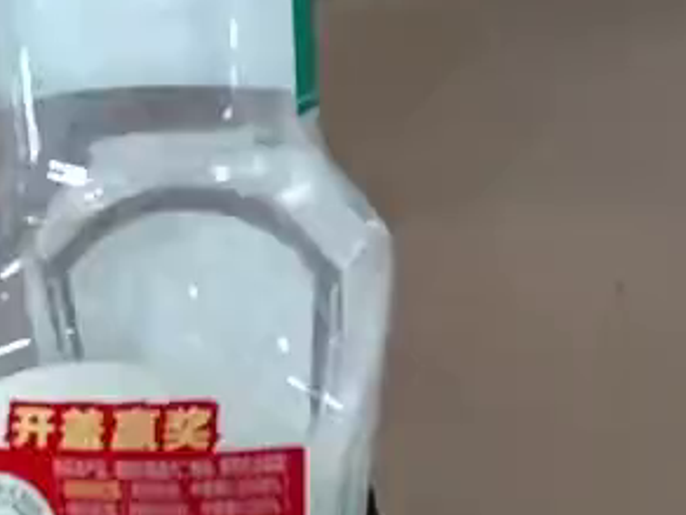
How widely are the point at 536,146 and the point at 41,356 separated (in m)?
0.445

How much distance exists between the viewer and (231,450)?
98 mm

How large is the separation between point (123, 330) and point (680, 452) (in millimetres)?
505

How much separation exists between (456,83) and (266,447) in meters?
0.437

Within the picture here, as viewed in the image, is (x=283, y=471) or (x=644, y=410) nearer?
(x=283, y=471)

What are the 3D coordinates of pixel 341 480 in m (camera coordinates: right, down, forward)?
(0.000, 0.025, 0.105)

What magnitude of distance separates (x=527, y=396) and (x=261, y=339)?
47.6 cm

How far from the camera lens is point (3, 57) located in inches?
3.89

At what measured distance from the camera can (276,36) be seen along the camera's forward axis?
0.103 m

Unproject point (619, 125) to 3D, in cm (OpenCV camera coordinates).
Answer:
(14.7, -7.1, 49.9)

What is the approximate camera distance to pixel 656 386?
21.05 inches

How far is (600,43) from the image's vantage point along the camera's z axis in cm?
49.0

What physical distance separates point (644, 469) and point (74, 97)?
0.514 meters

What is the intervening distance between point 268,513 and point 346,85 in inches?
17.59

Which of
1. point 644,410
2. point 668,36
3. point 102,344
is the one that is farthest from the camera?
point 644,410

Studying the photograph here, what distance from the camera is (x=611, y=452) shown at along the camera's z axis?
1.811 feet

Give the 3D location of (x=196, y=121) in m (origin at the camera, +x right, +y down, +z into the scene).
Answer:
(-0.017, -0.015, 0.101)

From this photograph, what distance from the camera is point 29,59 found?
0.322 feet

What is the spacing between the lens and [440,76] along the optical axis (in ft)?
1.685

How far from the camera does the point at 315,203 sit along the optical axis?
10.6 centimetres

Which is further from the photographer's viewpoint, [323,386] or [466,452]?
[466,452]

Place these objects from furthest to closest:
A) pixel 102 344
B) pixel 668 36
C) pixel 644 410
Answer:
pixel 644 410
pixel 668 36
pixel 102 344

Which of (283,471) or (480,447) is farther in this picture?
(480,447)
